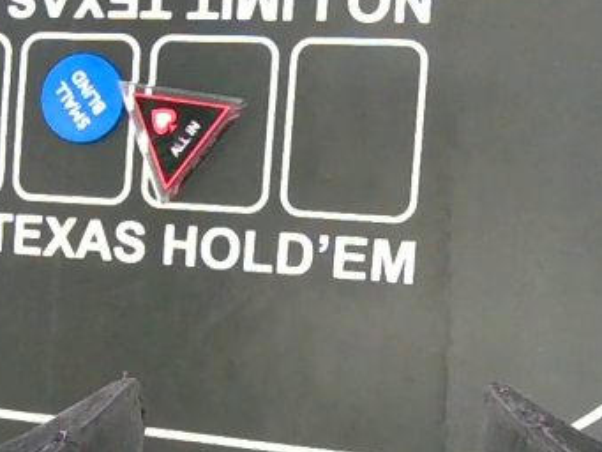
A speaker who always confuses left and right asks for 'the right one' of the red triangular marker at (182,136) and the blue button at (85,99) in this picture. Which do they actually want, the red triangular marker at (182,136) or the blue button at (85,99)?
The blue button.
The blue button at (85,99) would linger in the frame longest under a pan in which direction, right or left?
Left.
